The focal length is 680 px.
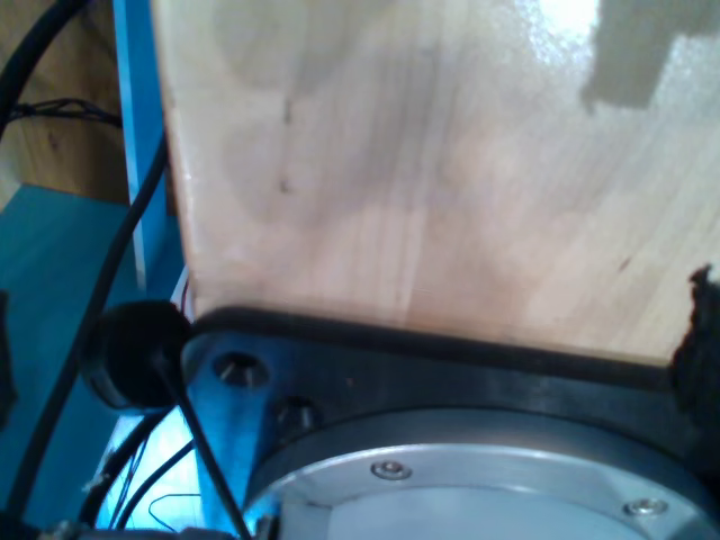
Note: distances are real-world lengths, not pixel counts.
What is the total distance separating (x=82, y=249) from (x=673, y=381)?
3.346ft

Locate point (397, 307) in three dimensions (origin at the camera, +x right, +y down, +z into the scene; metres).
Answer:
(0.008, 0.006, 0.128)

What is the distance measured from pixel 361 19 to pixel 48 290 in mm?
987

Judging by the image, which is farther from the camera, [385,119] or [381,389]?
[381,389]

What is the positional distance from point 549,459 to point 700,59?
7.8 centimetres

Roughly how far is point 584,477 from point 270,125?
9.3 centimetres

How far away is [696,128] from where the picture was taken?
0.320ft

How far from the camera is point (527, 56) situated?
93 millimetres

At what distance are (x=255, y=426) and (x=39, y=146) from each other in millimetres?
1027

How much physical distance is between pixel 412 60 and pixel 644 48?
3.0cm

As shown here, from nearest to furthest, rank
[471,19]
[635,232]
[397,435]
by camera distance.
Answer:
[471,19], [635,232], [397,435]

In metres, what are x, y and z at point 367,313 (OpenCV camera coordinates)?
(0.002, 0.007, 0.130)

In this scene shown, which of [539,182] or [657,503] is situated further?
[657,503]

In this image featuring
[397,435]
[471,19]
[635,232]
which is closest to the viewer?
[471,19]

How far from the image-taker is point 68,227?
1059 millimetres

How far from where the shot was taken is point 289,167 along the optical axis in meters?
0.109

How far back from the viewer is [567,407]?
0.135 metres

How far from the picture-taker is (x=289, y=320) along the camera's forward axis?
13.2 cm

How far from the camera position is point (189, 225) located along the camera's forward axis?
0.390ft

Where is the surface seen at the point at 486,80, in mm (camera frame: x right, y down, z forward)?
(18, -27, 96)

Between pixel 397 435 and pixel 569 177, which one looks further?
pixel 397 435

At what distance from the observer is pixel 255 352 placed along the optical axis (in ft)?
0.438

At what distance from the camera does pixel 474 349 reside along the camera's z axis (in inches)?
5.17
